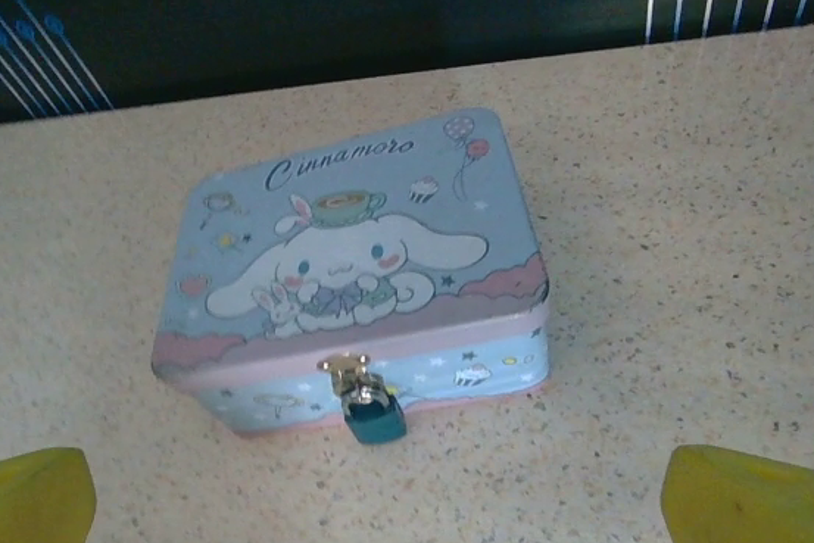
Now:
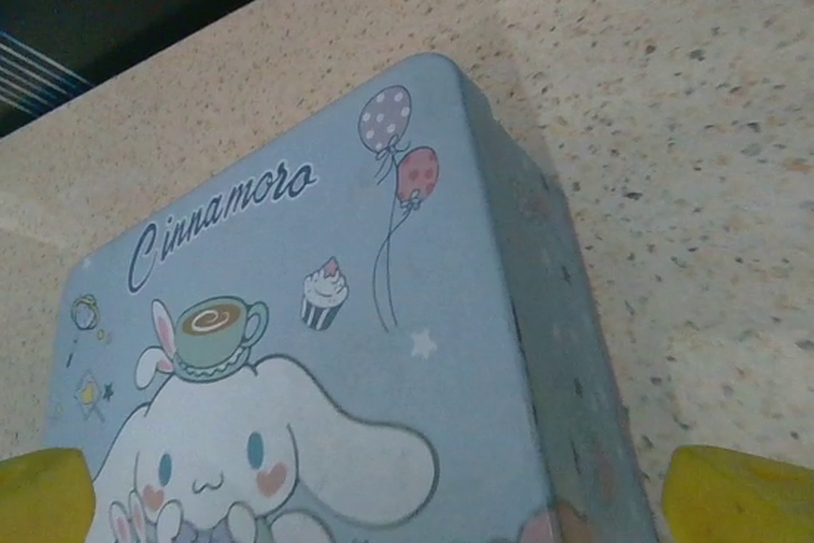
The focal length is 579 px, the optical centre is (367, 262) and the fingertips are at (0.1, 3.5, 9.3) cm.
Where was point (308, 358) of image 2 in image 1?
[413, 213]
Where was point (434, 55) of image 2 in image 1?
[486, 108]
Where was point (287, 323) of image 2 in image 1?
[399, 200]
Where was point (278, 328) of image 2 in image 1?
[393, 203]
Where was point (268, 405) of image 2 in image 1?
[386, 233]
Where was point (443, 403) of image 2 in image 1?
[491, 224]
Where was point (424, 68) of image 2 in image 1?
[480, 112]
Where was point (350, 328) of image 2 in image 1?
[439, 201]
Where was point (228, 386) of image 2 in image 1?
[356, 228]
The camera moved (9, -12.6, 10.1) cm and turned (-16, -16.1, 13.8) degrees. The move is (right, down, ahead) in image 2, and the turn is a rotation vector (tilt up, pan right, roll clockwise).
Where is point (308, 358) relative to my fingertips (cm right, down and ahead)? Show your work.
Match in image 1: (413, 213)
Lens distortion: small
With the camera's turn undone = (413, 213) rotated by (16, 16.1, -13.8) degrees = (558, 0)
Disparity in y = 0 − 358 = -358 px
Pixels from centre = 0 − 262 = -262 px
Depth = (focal length × move down − pixels from centre × move ahead) / disparity = (579 × (-12.6) − (-262) × 10.1) / (-358) = (-7295.4 − (-2646.2)) / (-358) = -4649.2 / (-358) = 13.0 cm
Right of the camera = (x − centre x) × depth / focal length = (308 − 367) × 13.0 / 579 = -1.3 cm
Down from the camera = (y − centre y) × depth / focal length = (358 − 262) × 13.0 / 579 = 2.2 cm
From the fingertips = (right, down, depth) − fingertips = (-1.3, 2.2, 13.0) − (0.1, 3.5, 9.3) = (-1.4, -1.3, 3.7) cm
If I closed now, would that point be between the fingertips? no
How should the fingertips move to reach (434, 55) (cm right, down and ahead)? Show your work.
Match in image 1: (486, 108)
Lens distortion: small
With the camera's turn undone = (486, 108) rotated by (16, 16.1, -13.8) degrees = (627, -167)
Disparity in y = -167 − 55 = -222 px
Pixels from centre = -167 − 262 = -429 px
Depth = (focal length × move down − pixels from centre × move ahead) / disparity = (579 × (-12.6) − (-429) × 10.1) / (-222) = (-7295.4 − (-4332.9)) / (-222) = -2962.5 / (-222) = 13.3 cm
Right of the camera = (x − centre x) × depth / focal length = (434 − 367) × 13.3 / 579 = 1.5 cm
Down from the camera = (y − centre y) × depth / focal length = (55 − 262) × 13.3 / 579 = -4.8 cm
From the fingertips = (right, down, depth) − fingertips = (1.5, -4.8, 13.3) − (0.1, 3.5, 9.3) = (1.4, -8.3, 4.0) cm
If I closed now, would that point be between the fingertips? no
